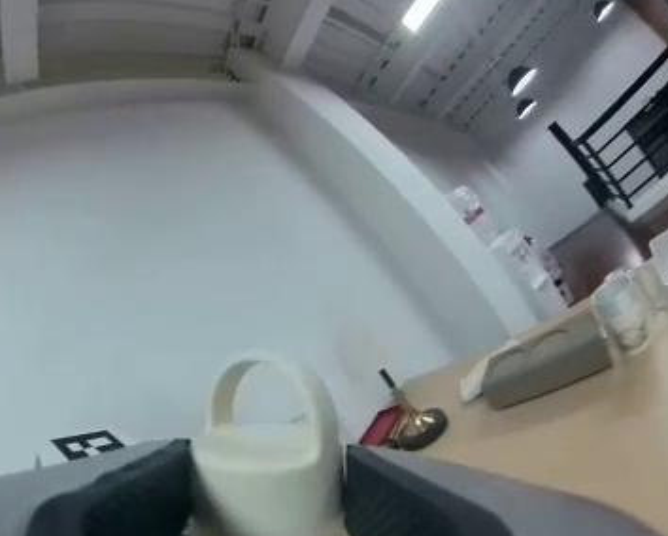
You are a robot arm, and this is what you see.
point [187, 59] depth (mm) ... 1437
point [417, 138] behind point [233, 74] (depth) (mm) ... 1754
point [219, 246] range from camera (mm) ... 920
point [397, 393] distance from viewpoint (mm) ... 636
true distance point [187, 59] to point [219, 246] (mm) ... 1422
less depth (point [512, 457] vs point [172, 365]) ... point [512, 457]
distance point [397, 393] to point [512, 457] (mm) ... 297
